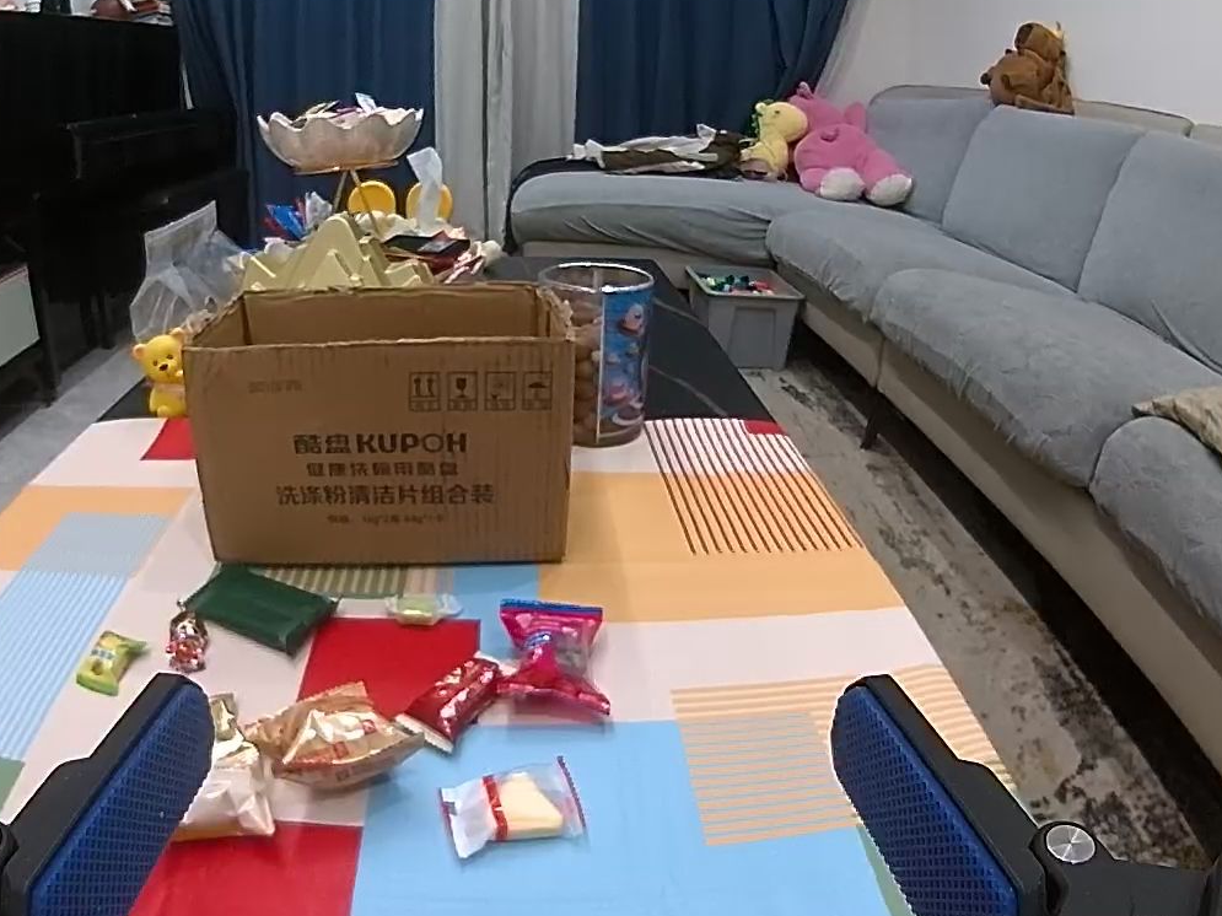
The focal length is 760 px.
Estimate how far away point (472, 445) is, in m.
0.443
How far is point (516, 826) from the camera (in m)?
0.297
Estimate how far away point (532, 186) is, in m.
2.226
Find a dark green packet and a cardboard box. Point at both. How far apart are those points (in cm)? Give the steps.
Dark green packet: at (249, 603), depth: about 43.4 cm
Cardboard box: at (359, 425), depth: about 43.2 cm
Gap in the image plane: about 12.9 cm
Depth gap = 43.4 - 43.2 = 0.2 cm
Total distance = sqrt(gap in the image plane^2 + depth gap^2) = sqrt(12.9^2 + 0.2^2) = 12.9 cm
